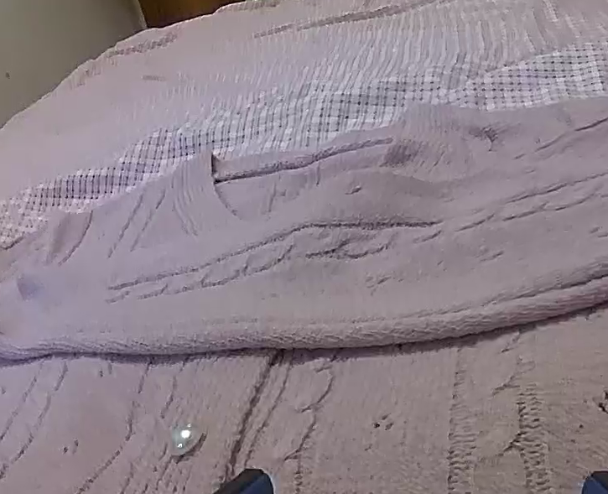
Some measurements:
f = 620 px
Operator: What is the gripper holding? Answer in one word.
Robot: Nothing
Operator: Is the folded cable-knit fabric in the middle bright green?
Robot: No, the folded cable-knit fabric is a pale pinkish colour.
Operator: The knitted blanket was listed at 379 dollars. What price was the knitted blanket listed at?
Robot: 379 dollars
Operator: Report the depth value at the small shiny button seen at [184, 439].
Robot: About 21.3 cm
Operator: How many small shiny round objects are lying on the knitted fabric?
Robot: There is one small shiny round object.
